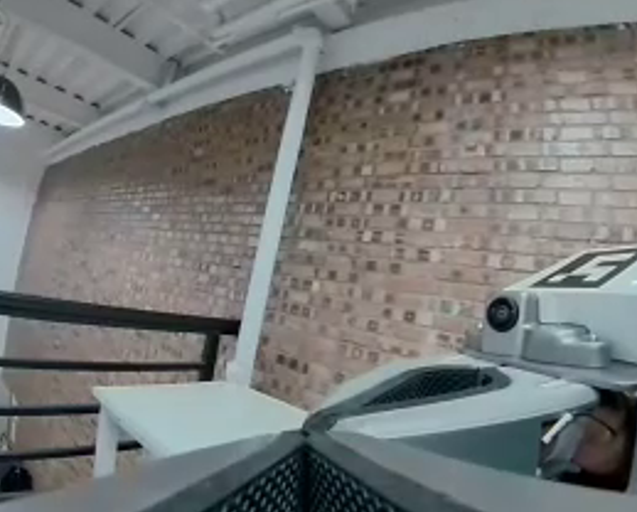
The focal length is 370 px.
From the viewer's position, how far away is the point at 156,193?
2.67m

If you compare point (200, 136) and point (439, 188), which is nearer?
point (439, 188)

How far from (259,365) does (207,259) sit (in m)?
0.75

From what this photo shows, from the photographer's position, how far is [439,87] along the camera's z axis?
1.49m

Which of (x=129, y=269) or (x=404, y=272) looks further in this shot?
(x=129, y=269)

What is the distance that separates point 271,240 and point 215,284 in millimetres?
595

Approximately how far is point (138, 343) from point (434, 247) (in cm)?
210.3

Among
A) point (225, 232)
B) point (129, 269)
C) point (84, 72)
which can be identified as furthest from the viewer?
point (84, 72)

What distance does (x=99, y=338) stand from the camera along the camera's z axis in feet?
9.17

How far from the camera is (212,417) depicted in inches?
40.36

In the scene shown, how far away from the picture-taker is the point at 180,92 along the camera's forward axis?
2608mm

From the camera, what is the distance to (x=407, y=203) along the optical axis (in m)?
1.48

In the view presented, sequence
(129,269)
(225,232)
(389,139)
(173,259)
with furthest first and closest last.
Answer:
(129,269), (173,259), (225,232), (389,139)

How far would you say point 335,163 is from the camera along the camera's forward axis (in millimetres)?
1727

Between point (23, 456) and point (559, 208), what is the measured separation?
209.5 centimetres

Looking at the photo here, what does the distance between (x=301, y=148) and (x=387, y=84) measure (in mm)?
538

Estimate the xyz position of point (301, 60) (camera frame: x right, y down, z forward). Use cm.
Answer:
(-8.3, -101.2, 177.7)

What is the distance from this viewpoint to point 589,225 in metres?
1.07

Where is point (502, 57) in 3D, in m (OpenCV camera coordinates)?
(0.767, -0.814, 1.341)

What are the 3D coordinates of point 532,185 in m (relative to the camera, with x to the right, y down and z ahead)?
(0.759, -0.246, 1.206)

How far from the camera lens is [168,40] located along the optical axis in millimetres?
2626

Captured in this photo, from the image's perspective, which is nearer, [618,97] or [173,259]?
[618,97]

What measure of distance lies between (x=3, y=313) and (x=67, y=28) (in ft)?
7.85
